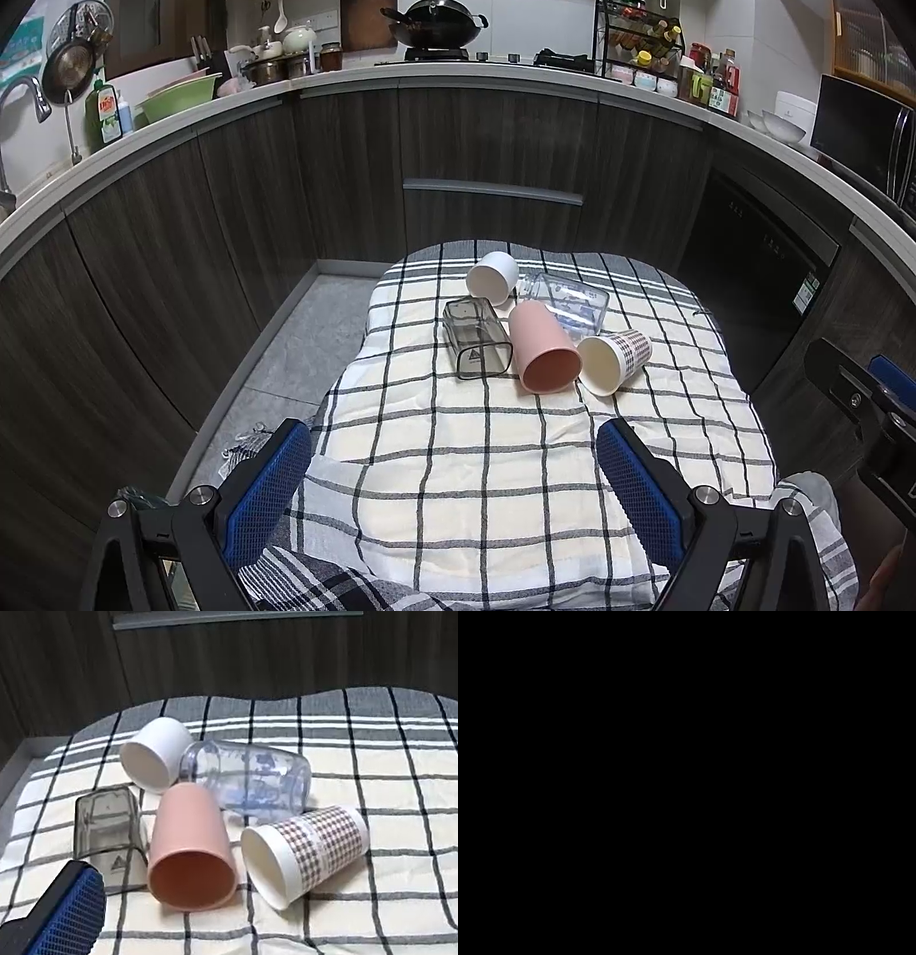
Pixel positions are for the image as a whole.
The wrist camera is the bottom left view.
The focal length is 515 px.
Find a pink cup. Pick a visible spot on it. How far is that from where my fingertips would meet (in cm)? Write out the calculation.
Where the fingertips would meet: pixel (294, 867), depth ≈ 12.9 cm
Pink cup: pixel (188, 850), depth ≈ 38.2 cm
Forward = object depth − fingertip depth = 38.2 − 12.9 = 25.3 cm
Right of the fingertips ≈ -7.9 cm
Down from the fingertips ≈ 5.9 cm
Straight-line distance = √(forward² + right² + down²) = √(25.3² + (-7.9)² + 5.9²) = 27.2 cm
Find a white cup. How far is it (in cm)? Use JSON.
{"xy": [156, 753], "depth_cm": 51.6}
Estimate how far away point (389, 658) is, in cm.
117.0
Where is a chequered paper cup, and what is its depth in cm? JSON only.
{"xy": [308, 841], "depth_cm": 40.0}
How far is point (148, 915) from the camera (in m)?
0.414
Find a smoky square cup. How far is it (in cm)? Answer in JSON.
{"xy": [109, 829], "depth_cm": 50.2}
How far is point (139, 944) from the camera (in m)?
0.388
